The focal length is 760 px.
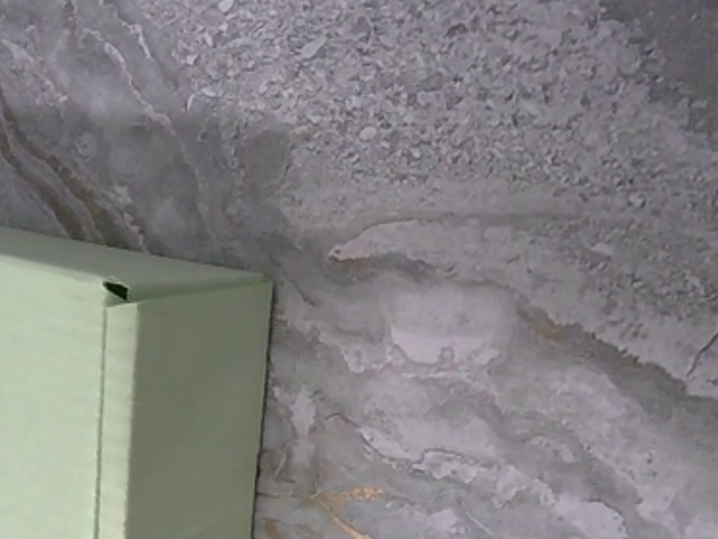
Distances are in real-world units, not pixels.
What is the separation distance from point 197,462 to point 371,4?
0.091m

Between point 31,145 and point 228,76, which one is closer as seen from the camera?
point 228,76

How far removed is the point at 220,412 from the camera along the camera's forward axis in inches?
5.67

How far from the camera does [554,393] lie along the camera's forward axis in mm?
129

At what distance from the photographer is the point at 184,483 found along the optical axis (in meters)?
0.136

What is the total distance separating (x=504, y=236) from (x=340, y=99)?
0.042 meters

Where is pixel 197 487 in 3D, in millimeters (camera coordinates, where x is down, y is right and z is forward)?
(41, -30, 141)

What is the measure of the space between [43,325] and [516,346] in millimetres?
81

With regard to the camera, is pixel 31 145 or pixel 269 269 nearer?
pixel 269 269

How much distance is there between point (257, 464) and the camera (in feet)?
0.524

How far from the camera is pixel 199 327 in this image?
0.441ft

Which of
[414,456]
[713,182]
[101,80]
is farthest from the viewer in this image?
[101,80]

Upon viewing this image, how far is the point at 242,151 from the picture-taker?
0.518ft

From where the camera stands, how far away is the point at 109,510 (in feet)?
0.409

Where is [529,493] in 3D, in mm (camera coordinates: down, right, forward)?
(40, 31, 132)

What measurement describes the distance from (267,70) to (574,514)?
0.103 m

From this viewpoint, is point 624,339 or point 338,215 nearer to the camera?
point 624,339

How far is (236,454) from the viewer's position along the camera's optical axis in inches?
5.96

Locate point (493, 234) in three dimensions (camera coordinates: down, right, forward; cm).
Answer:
(-0.6, 2.4, 13.3)

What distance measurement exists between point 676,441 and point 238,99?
106mm

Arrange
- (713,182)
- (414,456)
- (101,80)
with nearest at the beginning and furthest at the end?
1. (713,182)
2. (414,456)
3. (101,80)

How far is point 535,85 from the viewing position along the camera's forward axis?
0.422 ft
